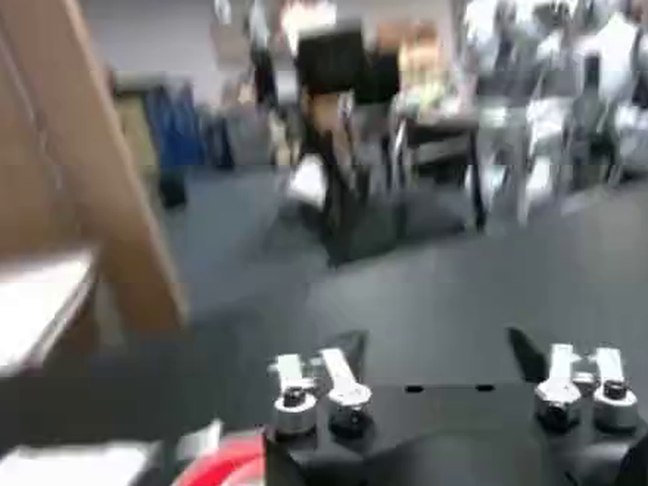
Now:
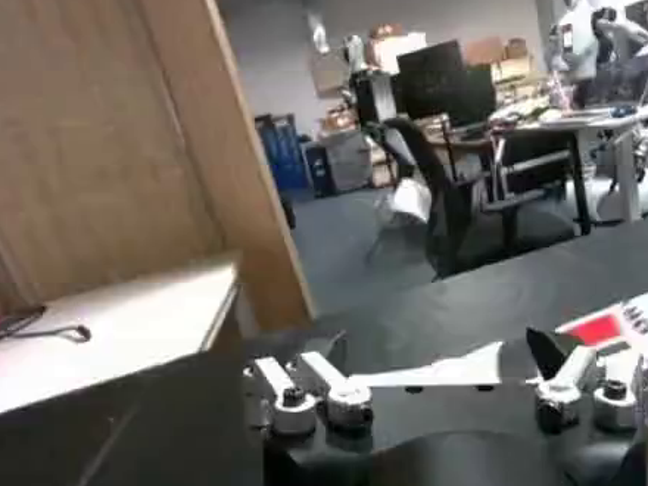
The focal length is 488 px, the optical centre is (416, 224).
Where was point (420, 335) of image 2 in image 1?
[269, 348]
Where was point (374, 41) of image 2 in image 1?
[282, 9]
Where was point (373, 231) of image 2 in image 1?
[271, 214]
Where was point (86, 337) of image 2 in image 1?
out of view
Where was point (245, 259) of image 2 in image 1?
[106, 249]
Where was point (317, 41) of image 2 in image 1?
[218, 8]
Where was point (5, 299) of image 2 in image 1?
out of view
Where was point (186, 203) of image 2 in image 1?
[36, 185]
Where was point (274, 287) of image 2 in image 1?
[141, 281]
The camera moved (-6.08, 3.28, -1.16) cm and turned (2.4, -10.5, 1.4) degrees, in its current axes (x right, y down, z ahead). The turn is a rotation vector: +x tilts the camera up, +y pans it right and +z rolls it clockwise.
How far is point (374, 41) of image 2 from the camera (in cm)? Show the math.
Same point in image 1: (282, 9)
Lens distortion: small
With the camera's turn undone = (282, 9) rotated by (-2.4, 10.5, -1.4) degrees = (371, 42)
Disparity in x = 371 - 374 = -3 px, too small to triangulate
Estimated depth ≈ 595.5 cm
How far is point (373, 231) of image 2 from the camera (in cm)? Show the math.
Same point in image 1: (271, 214)
Lens distortion: small
With the camera's turn undone = (271, 214) rotated by (-2.4, 10.5, -1.4) degrees = (364, 237)
Disparity in x = 364 - 373 = -9 px, too small to triangulate
Estimated depth ≈ 419.0 cm
